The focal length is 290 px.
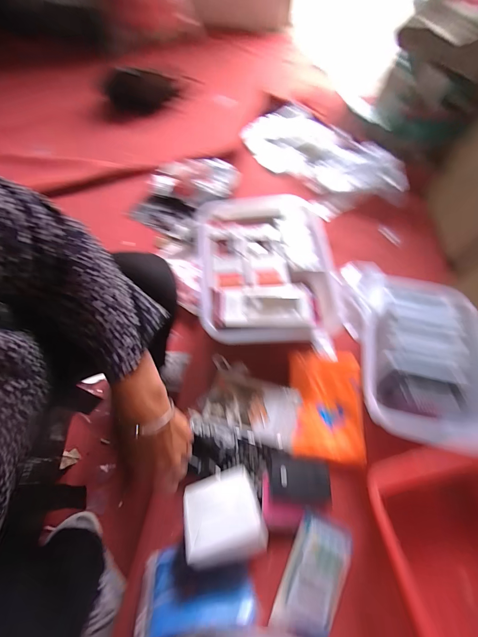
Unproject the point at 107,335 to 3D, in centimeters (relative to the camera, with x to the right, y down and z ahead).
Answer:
(-13.7, 1.7, 29.7)

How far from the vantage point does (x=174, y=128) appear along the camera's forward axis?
138.0 centimetres

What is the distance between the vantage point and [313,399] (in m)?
0.539

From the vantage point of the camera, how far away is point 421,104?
79.7cm

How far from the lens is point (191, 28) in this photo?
5.288ft

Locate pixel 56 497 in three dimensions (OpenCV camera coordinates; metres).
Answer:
(-0.223, 0.219, 0.350)

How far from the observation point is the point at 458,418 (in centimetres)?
45.1

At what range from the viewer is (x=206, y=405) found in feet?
1.690

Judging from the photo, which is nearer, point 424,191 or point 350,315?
point 350,315

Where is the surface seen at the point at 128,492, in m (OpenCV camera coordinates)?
(-0.236, 0.372, 0.611)

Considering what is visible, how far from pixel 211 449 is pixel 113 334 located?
0.284 m

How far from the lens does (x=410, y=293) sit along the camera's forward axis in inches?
22.36

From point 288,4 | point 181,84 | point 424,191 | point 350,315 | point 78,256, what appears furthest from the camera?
point 288,4

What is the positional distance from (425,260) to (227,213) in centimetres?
48.4

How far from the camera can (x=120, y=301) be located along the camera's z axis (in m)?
0.313

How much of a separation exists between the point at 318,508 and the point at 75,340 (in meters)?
0.432

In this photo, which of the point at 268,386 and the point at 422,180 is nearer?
the point at 268,386

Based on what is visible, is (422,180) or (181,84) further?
(181,84)

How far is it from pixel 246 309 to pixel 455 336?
0.384 meters

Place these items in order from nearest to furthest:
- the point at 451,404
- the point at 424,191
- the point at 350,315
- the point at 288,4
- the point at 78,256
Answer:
the point at 78,256
the point at 451,404
the point at 350,315
the point at 424,191
the point at 288,4

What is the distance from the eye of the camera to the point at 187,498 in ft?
1.354

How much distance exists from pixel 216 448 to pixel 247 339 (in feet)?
0.627

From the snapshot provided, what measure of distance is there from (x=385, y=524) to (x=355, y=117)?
1.098m
